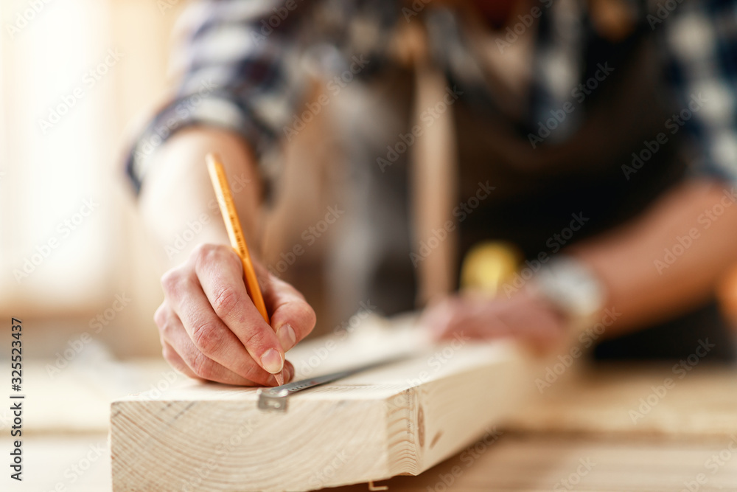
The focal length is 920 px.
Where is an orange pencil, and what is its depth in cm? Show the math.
Position in the image: (236, 237)
Opposite edges: (210, 153), (283, 383)
Apparent span = sqrt((283 - 210)^2 + (383 - 153)^2) = 241 px
True span ≈ 13.4 cm
Distance = focal length * true span / apparent span = 920 * 13.4 / 241 = 51.2 cm
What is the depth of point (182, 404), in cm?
46.6
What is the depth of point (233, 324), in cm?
48.0
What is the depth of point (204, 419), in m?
0.466
